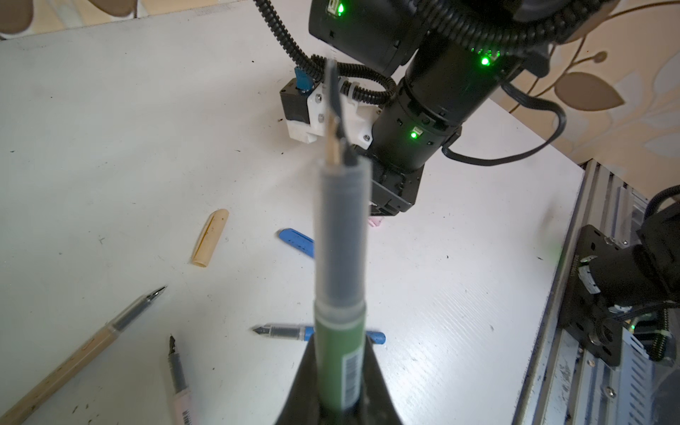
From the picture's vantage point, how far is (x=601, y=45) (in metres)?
0.425

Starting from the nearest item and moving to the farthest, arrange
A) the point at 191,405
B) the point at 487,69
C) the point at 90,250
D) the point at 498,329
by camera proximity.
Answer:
1. the point at 487,69
2. the point at 191,405
3. the point at 90,250
4. the point at 498,329

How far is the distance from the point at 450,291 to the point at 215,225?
27.2 cm

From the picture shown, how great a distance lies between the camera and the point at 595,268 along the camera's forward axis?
12.48 inches

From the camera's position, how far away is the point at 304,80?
0.206 meters

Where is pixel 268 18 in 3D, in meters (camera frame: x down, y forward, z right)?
(-0.125, 0.163, -0.049)

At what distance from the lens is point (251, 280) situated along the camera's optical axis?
23.6 cm

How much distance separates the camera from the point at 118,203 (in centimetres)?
24.0

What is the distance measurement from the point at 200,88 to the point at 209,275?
0.849 ft

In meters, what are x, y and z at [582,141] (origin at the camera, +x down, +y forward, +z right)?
(-0.140, 0.506, 0.518)

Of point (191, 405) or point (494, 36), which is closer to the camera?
point (494, 36)

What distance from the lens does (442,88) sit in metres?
0.153

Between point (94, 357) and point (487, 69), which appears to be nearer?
point (487, 69)

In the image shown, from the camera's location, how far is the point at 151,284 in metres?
0.215

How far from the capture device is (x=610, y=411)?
0.838ft

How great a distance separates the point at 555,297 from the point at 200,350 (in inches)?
16.44

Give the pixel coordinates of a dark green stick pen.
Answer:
(342, 239)

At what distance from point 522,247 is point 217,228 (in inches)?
15.83
